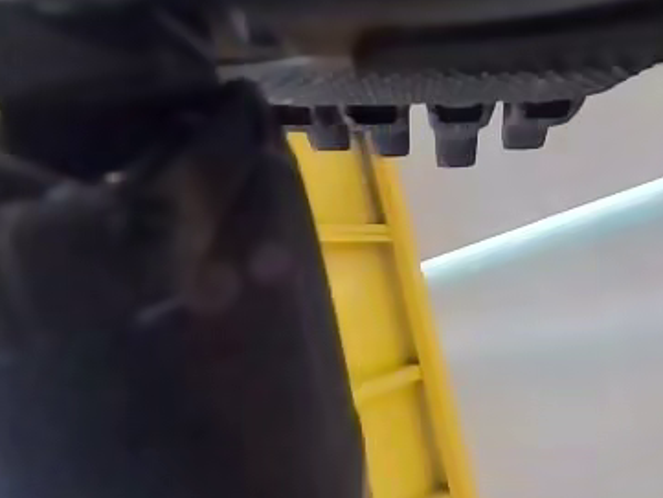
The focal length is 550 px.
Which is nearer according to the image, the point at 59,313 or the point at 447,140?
the point at 59,313

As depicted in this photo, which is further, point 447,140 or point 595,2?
point 447,140

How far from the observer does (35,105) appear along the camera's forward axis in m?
0.054

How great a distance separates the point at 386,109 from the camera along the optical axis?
12.0 cm

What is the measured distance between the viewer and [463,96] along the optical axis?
0.080m

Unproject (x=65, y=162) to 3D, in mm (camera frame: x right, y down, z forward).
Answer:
(-25, -8, 54)

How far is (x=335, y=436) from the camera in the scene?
0.070 m

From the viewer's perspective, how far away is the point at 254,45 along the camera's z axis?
0.059 metres

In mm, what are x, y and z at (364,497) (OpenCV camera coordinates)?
(5, 34, 81)

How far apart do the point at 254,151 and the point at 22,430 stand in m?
0.035

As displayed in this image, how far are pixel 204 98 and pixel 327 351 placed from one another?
3.3 cm

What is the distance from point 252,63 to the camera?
0.206ft

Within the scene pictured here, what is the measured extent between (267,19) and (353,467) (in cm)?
5.6

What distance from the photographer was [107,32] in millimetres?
55

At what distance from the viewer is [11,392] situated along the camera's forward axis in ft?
0.181

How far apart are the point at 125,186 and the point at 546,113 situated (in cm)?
9.0

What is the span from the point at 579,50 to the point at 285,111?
65 mm

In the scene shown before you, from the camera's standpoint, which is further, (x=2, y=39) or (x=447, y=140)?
(x=447, y=140)

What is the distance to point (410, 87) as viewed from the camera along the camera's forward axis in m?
0.073

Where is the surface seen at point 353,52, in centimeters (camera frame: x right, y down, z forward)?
(0.2, -2.2, 6.2)
